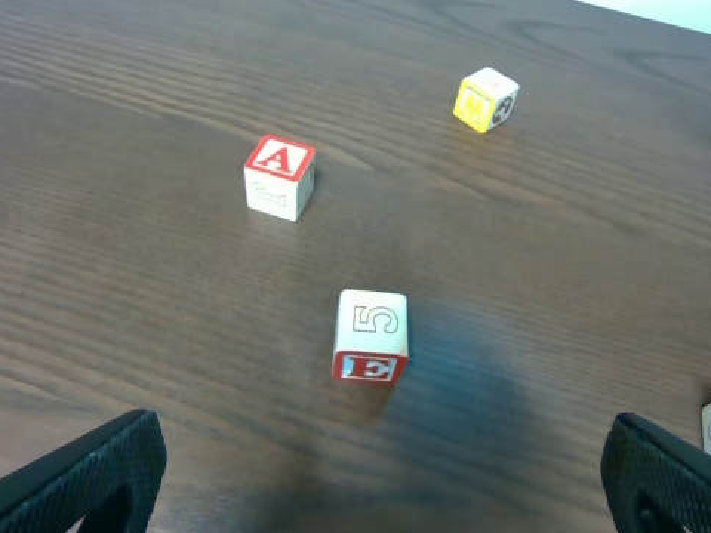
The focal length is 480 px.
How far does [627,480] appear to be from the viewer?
0.277ft

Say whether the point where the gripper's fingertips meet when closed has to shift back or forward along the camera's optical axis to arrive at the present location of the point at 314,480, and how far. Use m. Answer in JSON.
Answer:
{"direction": "forward", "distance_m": 0.099}

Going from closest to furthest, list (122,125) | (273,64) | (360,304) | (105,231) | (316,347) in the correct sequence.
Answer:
(360,304) → (316,347) → (105,231) → (122,125) → (273,64)

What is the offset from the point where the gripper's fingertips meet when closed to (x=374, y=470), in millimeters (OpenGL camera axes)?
(4, -50, -103)

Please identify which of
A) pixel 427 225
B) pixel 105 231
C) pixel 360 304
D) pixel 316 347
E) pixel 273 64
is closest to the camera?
pixel 360 304

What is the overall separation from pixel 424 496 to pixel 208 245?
0.162 meters

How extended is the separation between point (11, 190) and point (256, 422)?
188 millimetres

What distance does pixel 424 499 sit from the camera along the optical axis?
0.635ft

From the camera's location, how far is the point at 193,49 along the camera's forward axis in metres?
0.363

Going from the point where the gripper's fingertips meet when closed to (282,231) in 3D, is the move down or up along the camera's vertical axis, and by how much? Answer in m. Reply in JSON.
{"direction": "up", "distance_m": 0.053}

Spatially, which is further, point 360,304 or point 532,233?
point 532,233

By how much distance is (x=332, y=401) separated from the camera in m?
0.214

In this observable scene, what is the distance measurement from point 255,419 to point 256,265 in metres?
0.081

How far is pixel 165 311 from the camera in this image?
0.232 meters

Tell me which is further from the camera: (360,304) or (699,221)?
(699,221)

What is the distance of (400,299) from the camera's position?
212 mm

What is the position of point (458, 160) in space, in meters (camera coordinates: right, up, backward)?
(0.070, 0.072, -0.323)

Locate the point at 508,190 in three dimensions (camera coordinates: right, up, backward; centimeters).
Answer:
(10.1, 5.0, -31.1)

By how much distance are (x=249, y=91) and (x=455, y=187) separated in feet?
0.525

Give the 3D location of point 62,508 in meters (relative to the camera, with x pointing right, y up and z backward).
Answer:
(-0.042, -0.034, -0.070)

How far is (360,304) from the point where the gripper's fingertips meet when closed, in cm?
11.5

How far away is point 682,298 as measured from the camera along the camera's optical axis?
27.2 cm

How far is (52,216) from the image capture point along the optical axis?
257 mm

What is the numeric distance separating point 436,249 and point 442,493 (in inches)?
5.11

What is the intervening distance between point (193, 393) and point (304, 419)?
0.049 meters

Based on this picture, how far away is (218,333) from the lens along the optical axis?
8.97 inches
